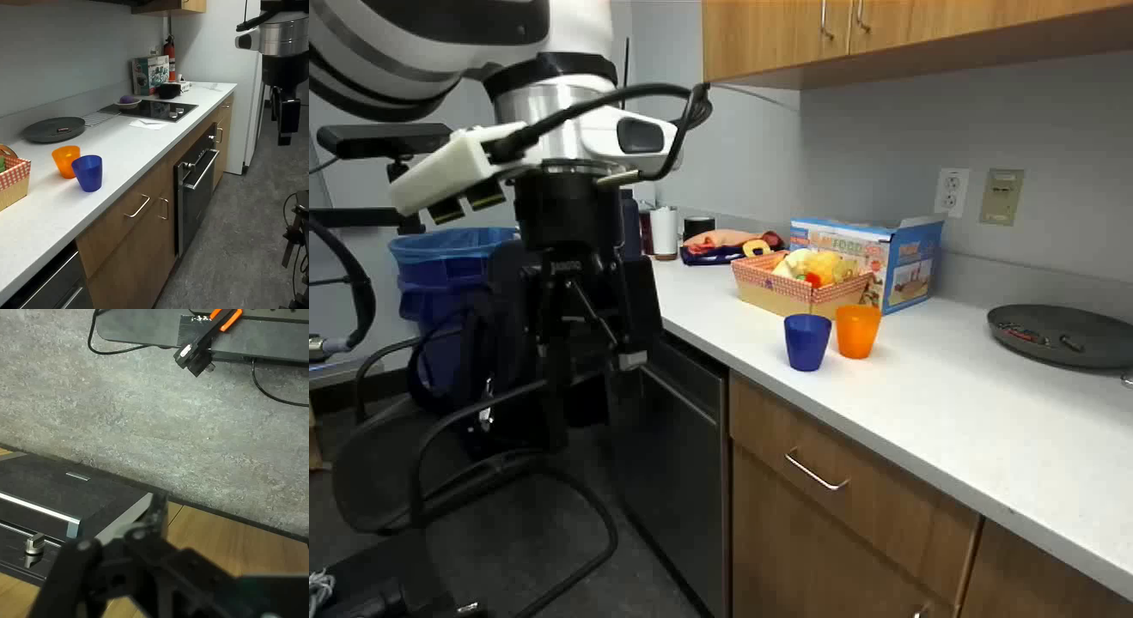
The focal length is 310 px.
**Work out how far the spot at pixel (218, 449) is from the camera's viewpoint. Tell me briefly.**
Estimated at 1.21 m.

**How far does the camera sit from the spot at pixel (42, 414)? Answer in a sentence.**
The depth is 1.42 m.

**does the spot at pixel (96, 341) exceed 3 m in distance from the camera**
no

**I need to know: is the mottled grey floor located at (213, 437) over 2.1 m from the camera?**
no

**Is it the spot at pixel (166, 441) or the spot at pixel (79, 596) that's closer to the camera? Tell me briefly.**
Closer: the spot at pixel (79, 596)

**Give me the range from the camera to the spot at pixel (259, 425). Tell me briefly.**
Close to 1.14 m.

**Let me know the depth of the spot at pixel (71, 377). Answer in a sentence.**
I'd estimate 1.34 m.

